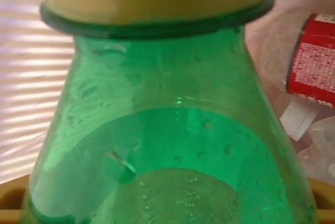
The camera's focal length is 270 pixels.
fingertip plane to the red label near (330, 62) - 82mm
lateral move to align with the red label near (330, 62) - right by 104mm
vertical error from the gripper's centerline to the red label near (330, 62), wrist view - up by 8mm
